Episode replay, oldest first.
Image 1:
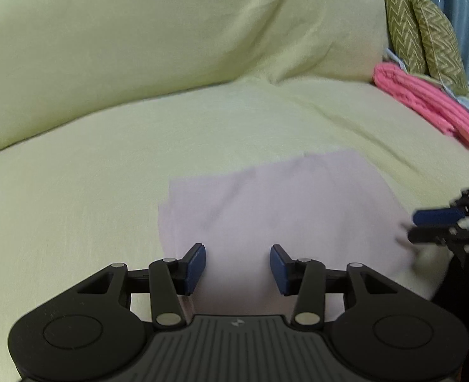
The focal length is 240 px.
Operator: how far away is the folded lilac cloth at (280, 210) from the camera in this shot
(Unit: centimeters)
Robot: approx. 22.6 cm
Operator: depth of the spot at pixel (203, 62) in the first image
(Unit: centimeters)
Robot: approx. 49.0 cm
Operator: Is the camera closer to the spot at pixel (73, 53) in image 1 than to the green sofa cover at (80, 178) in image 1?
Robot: no
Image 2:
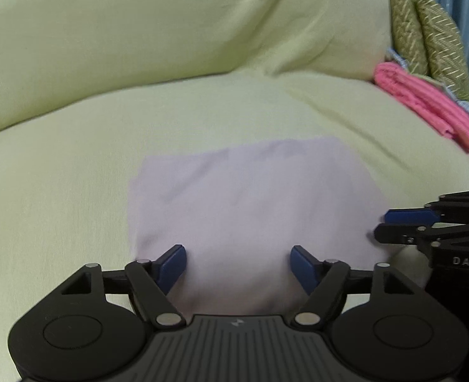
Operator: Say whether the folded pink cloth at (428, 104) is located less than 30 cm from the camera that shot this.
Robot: no
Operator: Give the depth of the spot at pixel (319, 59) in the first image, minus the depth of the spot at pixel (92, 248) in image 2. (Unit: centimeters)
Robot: 38.4 cm
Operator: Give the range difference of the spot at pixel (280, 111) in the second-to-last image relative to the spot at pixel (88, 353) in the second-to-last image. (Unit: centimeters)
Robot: approx. 40.2 cm
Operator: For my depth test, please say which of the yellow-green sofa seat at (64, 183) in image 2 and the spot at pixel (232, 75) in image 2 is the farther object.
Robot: the spot at pixel (232, 75) in image 2
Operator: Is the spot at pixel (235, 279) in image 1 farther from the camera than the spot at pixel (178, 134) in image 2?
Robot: no
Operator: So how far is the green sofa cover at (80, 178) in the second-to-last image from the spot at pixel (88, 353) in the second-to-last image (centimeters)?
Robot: approx. 28.8 cm
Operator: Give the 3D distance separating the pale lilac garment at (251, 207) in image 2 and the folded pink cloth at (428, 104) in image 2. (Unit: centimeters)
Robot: approx. 65.4 cm
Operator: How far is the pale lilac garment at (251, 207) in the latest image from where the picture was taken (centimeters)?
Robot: approx. 21.1 cm
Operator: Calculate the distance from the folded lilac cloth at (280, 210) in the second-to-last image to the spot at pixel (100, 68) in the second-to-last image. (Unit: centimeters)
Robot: approx. 47.3 cm
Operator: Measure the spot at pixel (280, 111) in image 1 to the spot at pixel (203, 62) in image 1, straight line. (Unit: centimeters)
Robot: approx. 22.3 cm
